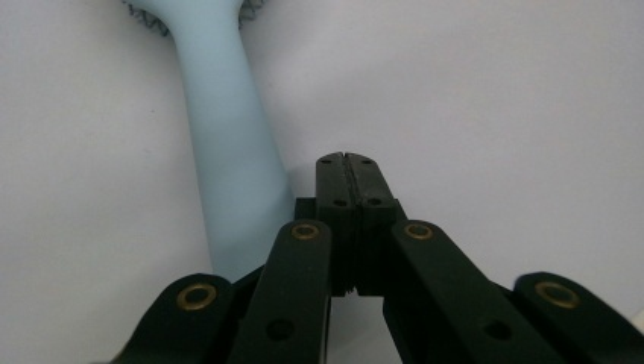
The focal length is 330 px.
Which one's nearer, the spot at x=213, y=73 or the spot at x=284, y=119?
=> spot at x=213, y=73
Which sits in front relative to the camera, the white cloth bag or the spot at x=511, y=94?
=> Not in the image
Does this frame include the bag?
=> Nope
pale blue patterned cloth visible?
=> Nope
